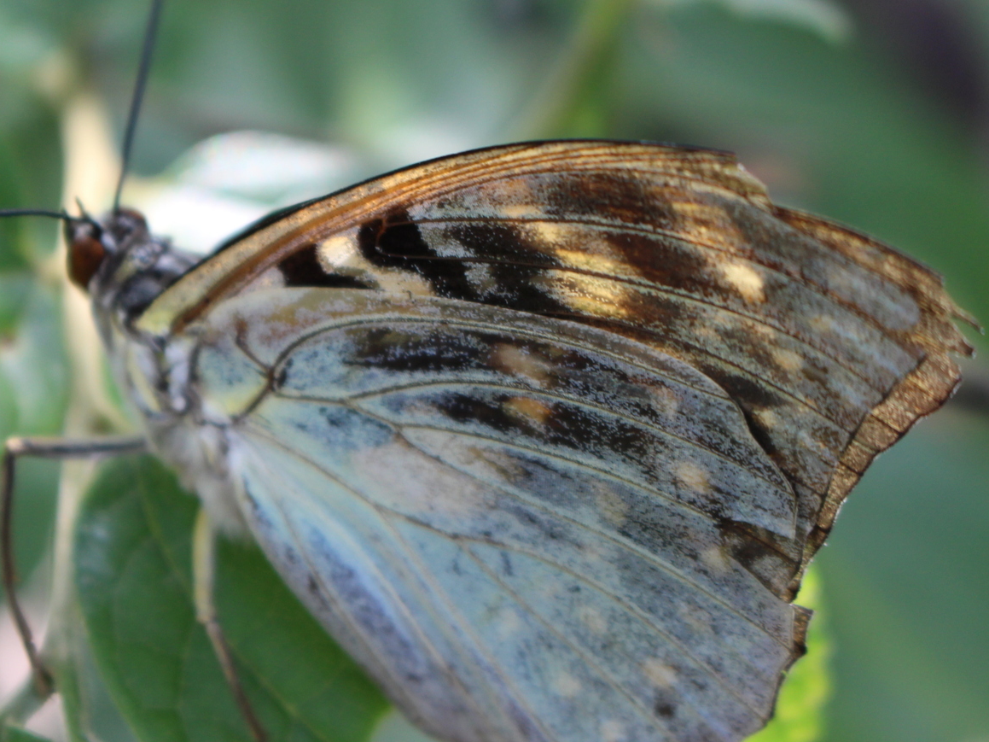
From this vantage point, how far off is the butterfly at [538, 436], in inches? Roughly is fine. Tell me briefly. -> From the viewpoint of this photo, the butterfly at [538, 436] is 3 inches away.
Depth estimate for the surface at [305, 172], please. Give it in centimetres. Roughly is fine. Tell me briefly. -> The camera is separated from the surface at [305, 172] by 8 centimetres.
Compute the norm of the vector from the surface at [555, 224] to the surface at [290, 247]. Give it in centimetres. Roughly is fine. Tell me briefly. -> Straight-line distance, the surface at [555, 224] to the surface at [290, 247]: 1 centimetre.
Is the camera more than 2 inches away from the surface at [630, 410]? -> yes
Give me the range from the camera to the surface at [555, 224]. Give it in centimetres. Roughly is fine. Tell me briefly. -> The surface at [555, 224] appears at a camera distance of 6 centimetres.
